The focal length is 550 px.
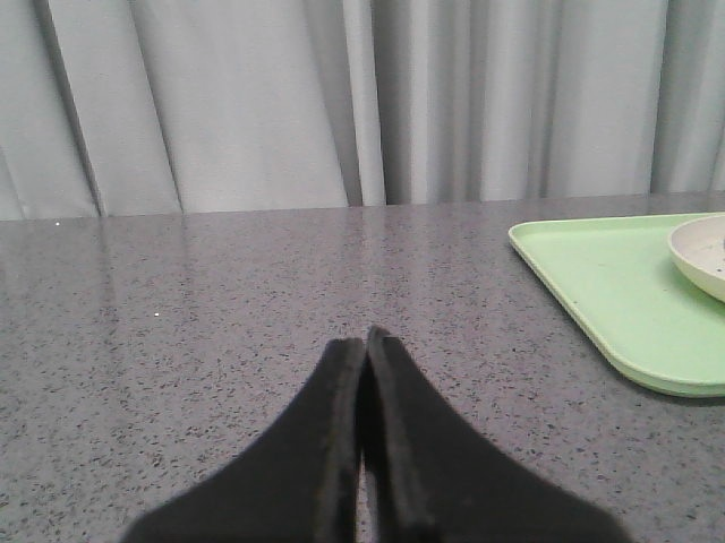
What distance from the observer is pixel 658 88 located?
621 mm

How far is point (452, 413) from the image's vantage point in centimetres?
8.5

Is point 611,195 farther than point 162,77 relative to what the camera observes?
Yes

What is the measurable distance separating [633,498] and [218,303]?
289 mm

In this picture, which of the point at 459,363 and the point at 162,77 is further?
the point at 162,77

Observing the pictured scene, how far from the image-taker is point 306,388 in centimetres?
9.4

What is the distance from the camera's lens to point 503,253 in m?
0.48

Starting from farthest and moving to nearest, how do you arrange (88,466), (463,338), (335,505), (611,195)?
(611,195) > (463,338) > (88,466) > (335,505)

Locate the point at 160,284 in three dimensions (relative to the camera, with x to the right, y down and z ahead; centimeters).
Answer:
(-16.3, 3.1, 44.8)

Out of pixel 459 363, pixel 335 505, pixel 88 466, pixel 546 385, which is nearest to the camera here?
pixel 335 505

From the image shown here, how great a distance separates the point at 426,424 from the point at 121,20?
0.62 metres

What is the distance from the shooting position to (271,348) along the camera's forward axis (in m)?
0.34

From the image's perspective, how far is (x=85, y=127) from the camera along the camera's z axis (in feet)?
2.01

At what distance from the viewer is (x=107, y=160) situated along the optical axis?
2.062 ft

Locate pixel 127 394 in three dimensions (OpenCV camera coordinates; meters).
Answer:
(-0.126, 0.079, 0.300)

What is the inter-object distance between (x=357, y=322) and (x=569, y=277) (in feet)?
0.55

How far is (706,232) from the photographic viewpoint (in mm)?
444

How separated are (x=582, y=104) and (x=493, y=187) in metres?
0.13

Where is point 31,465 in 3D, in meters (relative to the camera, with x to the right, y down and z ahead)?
(-0.148, 0.098, 0.250)

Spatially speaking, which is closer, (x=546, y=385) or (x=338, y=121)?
(x=546, y=385)

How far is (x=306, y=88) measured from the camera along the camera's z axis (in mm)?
610

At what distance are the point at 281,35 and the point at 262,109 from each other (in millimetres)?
80

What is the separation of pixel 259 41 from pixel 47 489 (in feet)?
1.58
